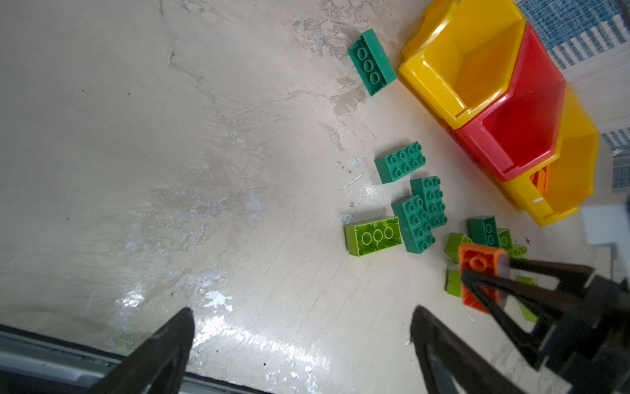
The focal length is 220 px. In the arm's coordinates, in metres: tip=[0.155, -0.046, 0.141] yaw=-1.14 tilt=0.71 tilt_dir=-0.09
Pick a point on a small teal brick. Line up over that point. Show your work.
Small teal brick: at (418, 238)
Where the gripper would land: (246, 264)
Offset right in the picture ≈ 0.209 m
Offset up in the picture ≈ 0.018 m
Picture right, in the arm's axes = (cos(yaw), sin(yaw)) = (cos(-1.14), sin(-1.14)) = (0.418, -0.909)
Picture up, in the arm's axes = (-sin(yaw), cos(yaw)) = (0.909, 0.418)
Move = offset right × picture right + offset up × picture up = 0.209 × (0.418, -0.909) + 0.018 × (0.909, 0.418) = (0.104, -0.182) m
New position = tip + move = (0.155, -0.046) + (0.104, -0.182) = (0.259, -0.228) m
Distance to move = √(0.104² + (-0.182)²) = 0.210 m
Lined up before the move (within 0.02 m)? 0.210 ≥ 0.02, so no
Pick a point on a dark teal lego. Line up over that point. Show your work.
Dark teal lego: at (377, 73)
Where the gripper would land: (246, 264)
Offset right in the picture ≈ 0.150 m
Offset up in the picture ≈ 0.211 m
Picture right, in the arm's axes = (cos(yaw), sin(yaw)) = (cos(-1.14), sin(-1.14)) = (0.418, -0.909)
Picture up, in the arm's axes = (-sin(yaw), cos(yaw)) = (0.909, 0.418)
Move = offset right × picture right + offset up × picture up = 0.150 × (0.418, -0.909) + 0.211 × (0.909, 0.418) = (0.254, -0.048) m
New position = tip + move = (0.155, -0.046) + (0.254, -0.048) = (0.409, -0.094) m
Distance to move = √(0.254² + (-0.048)²) = 0.258 m
Lined up before the move (within 0.02 m)? 0.258 ≥ 0.02, so no
